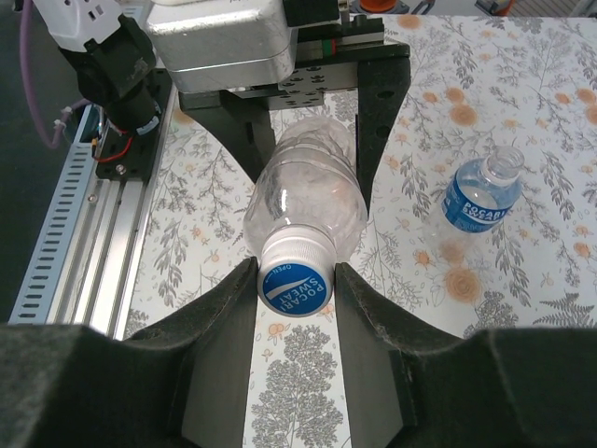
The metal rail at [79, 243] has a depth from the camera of 44 cm.
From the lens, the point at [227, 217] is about 46 cm away.
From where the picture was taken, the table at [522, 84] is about 57 cm away.
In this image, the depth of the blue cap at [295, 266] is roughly 13 cm.
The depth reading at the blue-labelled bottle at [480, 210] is 34 cm.
